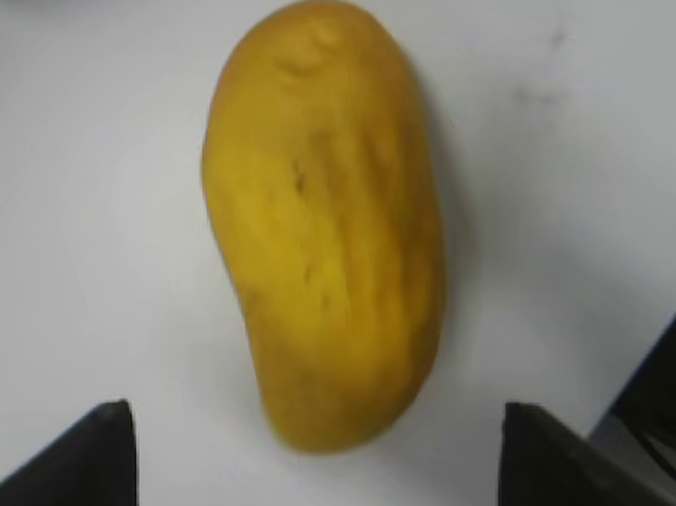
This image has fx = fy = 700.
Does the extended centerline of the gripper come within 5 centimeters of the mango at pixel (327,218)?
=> yes
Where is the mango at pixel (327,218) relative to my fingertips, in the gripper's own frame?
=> right: 0.3 centimeters; up: 2.8 centimeters; forward: 5.0 centimeters
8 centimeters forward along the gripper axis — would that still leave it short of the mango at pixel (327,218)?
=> no
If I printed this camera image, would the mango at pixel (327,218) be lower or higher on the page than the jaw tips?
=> higher
